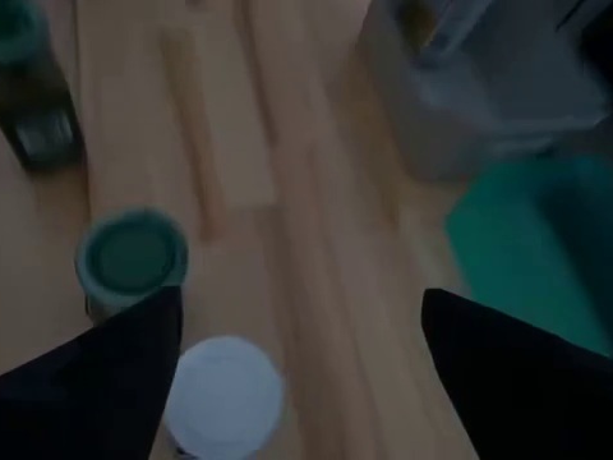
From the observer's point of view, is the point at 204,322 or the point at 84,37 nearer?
the point at 204,322

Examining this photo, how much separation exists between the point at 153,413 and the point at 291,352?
19.8 cm

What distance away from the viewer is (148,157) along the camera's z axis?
30.3 centimetres

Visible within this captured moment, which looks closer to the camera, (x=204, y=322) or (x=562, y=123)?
(x=204, y=322)

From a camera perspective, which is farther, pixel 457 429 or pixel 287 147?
pixel 287 147

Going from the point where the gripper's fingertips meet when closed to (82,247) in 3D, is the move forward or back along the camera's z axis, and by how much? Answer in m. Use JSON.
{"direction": "forward", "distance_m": 0.050}

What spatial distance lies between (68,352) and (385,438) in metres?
0.252

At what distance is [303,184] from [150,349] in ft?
0.857

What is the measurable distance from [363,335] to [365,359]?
17 mm

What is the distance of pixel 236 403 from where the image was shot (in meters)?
0.155

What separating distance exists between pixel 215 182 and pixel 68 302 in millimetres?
131

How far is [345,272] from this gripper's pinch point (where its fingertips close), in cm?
20.6

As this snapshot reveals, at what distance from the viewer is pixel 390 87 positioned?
0.376 metres

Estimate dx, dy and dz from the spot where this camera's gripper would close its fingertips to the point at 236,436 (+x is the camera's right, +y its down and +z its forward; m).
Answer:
(-0.026, 0.057, 0.041)

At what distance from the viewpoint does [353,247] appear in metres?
0.324

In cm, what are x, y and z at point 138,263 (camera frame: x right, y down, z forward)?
(-6.9, 1.4, 16.4)

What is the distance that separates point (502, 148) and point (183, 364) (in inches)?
10.93

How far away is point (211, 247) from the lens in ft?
0.948

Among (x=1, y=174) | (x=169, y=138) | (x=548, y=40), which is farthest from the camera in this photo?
(x=548, y=40)

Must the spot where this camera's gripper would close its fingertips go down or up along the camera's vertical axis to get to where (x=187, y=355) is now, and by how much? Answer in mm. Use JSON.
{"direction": "down", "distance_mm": 29}

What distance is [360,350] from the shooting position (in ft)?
0.957

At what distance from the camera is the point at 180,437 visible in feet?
0.477

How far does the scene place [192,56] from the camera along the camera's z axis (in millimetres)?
354

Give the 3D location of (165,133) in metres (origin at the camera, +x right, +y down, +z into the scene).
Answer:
(-0.110, -0.075, 0.315)

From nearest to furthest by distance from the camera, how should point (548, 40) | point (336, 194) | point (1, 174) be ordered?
point (1, 174) < point (336, 194) < point (548, 40)

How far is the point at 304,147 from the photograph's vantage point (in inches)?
13.77

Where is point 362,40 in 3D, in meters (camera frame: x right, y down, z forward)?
(0.053, -0.185, 0.413)
